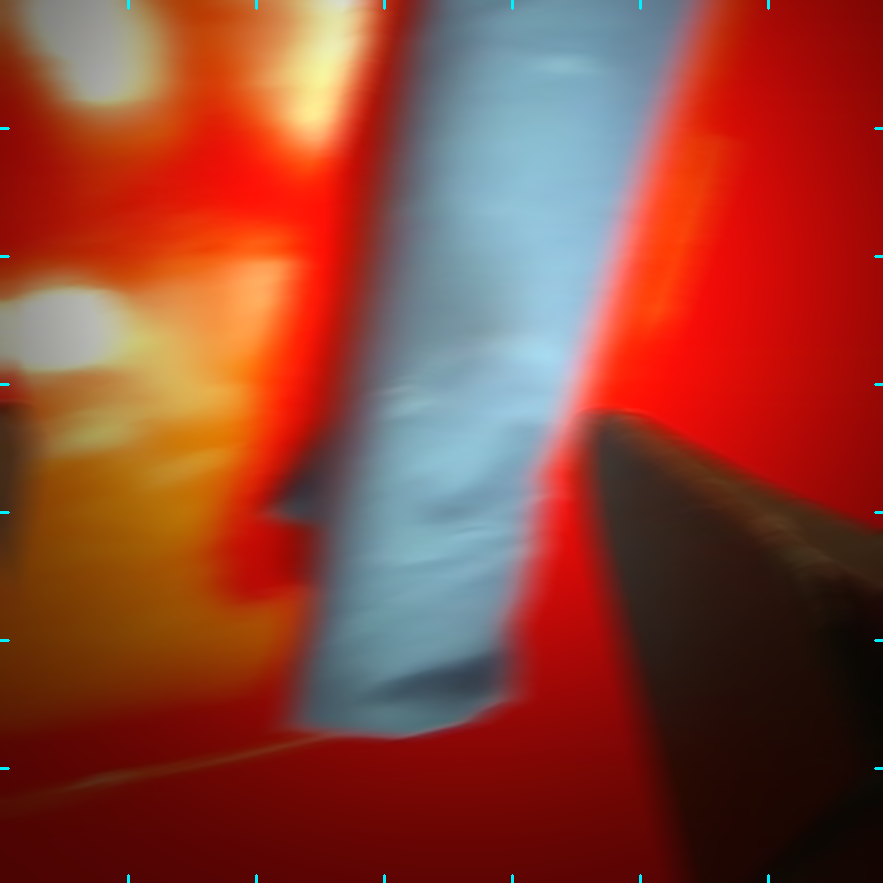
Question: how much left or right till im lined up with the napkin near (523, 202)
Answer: 35 millimeters to the right

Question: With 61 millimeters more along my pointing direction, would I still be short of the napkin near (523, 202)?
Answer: No

